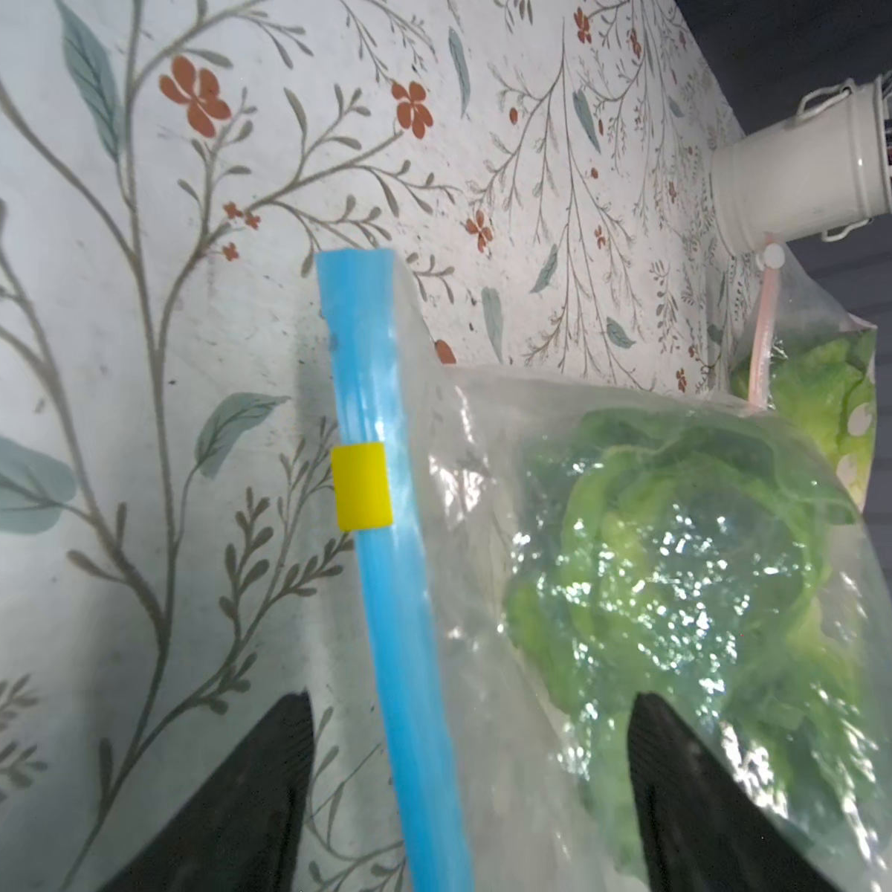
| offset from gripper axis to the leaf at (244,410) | left: 2.3 inches / up: 1.5 inches |
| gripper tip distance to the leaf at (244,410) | 3.4 inches |
